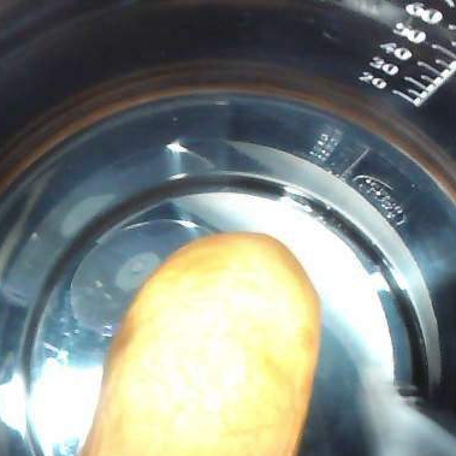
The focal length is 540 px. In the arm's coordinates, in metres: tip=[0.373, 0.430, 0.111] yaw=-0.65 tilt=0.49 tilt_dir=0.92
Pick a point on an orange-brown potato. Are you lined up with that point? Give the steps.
Orange-brown potato: pixel (203, 408)
Going straight down, the gripper lands at: (188, 391)
Offset right in the picture ~ 0.003 m
Offset up in the picture ~ -0.003 m
Picture right, in the arm's axes = (cos(yaw), sin(yaw)) = (cos(-0.65), sin(-0.65)) = (0.796, -0.605)
Picture up, in the arm's axes = (-sin(yaw), cos(yaw)) = (0.605, 0.796)
Move = offset right * picture right + offset up * picture up = 0.003 * (0.796, -0.605) + (-0.003) * (0.605, 0.796) = (0.001, -0.004) m
Target = tip + move = (0.373, 0.430) + (0.001, -0.004) = (0.374, 0.426) m
Distance to move = sqrt(0.001**2 + (-0.004)**2) = 0.004 m
Lined up (within 0.02 m)? 0.004 < 0.02, so yes
